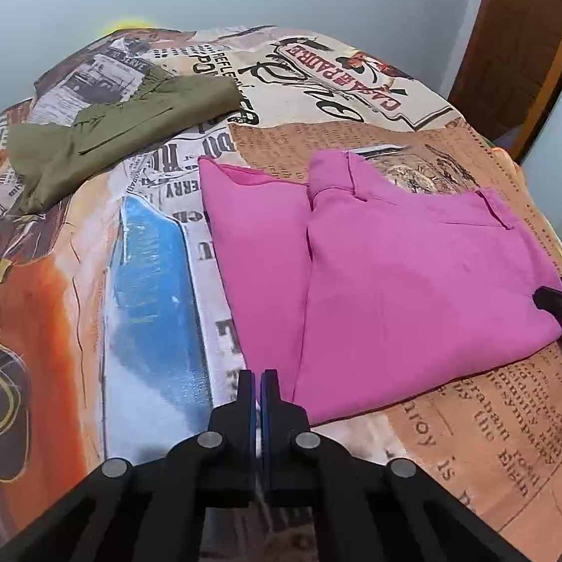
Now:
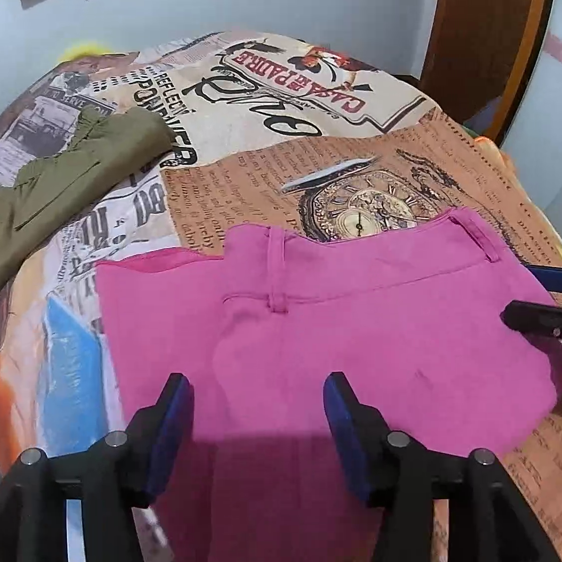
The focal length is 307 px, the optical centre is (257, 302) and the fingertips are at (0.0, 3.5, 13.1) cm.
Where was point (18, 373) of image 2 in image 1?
[77, 261]
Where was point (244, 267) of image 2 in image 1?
[333, 172]
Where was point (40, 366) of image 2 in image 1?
[113, 244]
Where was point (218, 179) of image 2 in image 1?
[277, 139]
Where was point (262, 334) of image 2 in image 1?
[349, 211]
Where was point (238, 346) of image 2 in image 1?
[331, 217]
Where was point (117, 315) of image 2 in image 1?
[212, 200]
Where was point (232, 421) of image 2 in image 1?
[329, 271]
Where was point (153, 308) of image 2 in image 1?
[244, 199]
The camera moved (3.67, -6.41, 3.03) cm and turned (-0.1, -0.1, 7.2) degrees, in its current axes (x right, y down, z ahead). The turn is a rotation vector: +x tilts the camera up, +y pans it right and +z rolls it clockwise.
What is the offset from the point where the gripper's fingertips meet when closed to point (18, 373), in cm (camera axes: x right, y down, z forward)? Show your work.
In image 1: (77, 261)
Lens distortion: too large to triangulate
Estimated depth: about 16.1 cm
Right of the camera: about -16.7 cm
Down from the camera: about 4.9 cm
From the fingertips = (right, down, depth) - fingertips = (-16.7, 4.9, 16.1) - (0.0, 3.5, 13.1) = (-16.7, 1.4, 3.0) cm
If I closed now, would that point be between the fingertips? no
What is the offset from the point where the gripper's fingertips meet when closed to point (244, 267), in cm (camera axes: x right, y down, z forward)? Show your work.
In image 1: (333, 172)
Lens distortion: too large to triangulate
Estimated depth: about 15.2 cm
Right of the camera = (x - centre x) * depth / focal length = (244 - 257) * 15.2 / 307 = -0.6 cm
Down from the camera = (y - centre y) * depth / focal length = (267 - 302) * 15.2 / 307 = -1.7 cm
From the fingertips = (right, down, depth) - fingertips = (-0.6, -1.7, 15.2) - (0.0, 3.5, 13.1) = (-0.6, -5.2, 2.1) cm
If I closed now, would that point be between the fingertips? no
